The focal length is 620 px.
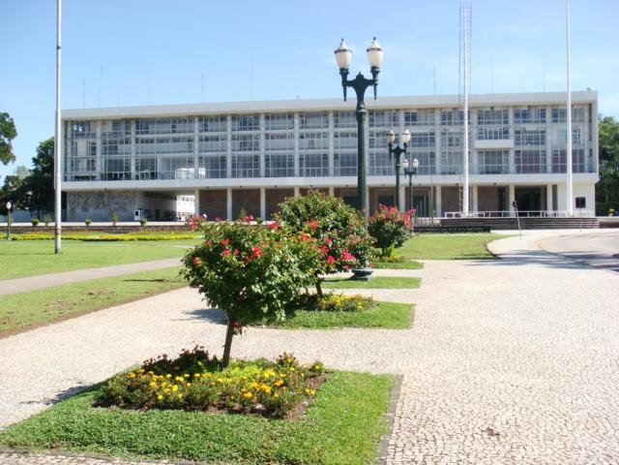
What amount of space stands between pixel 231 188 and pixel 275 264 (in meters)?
74.5

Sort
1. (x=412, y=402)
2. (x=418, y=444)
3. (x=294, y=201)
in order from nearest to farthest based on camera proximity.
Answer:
(x=418, y=444), (x=412, y=402), (x=294, y=201)

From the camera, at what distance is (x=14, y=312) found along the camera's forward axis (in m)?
11.1

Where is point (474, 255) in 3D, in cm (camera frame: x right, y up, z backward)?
(706, -97, -2658)

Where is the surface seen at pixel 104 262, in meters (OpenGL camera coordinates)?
(-7.65, -1.10, -23.20)

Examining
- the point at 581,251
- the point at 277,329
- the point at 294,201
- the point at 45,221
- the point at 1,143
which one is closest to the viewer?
the point at 277,329

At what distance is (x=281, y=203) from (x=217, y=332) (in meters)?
3.89

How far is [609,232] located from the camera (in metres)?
47.6

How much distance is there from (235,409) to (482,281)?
12.4m

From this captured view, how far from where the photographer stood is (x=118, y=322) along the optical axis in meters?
10.5

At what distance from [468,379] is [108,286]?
10922 millimetres

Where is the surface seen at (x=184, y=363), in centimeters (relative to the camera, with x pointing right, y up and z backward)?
(-126, -131, -623)

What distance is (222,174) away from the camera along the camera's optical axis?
79.3 m

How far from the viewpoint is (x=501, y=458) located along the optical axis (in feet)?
14.6

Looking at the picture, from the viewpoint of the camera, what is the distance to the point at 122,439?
4691 millimetres

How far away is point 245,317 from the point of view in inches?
234

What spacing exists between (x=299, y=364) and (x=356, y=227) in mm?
6036

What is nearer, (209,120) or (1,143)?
(1,143)

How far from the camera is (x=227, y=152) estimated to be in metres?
79.1

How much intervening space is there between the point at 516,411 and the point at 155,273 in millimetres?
14983

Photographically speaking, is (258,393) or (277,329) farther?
(277,329)

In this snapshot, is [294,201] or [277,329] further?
[294,201]

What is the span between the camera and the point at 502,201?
78.8 m
